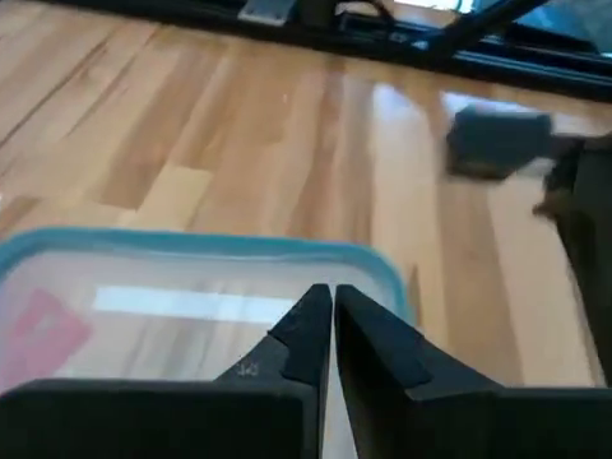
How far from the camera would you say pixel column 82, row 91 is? 0.387 m
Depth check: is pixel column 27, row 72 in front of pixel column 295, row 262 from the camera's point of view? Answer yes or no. no
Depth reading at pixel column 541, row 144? 0.152 m
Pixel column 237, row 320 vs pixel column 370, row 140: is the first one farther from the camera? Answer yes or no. no
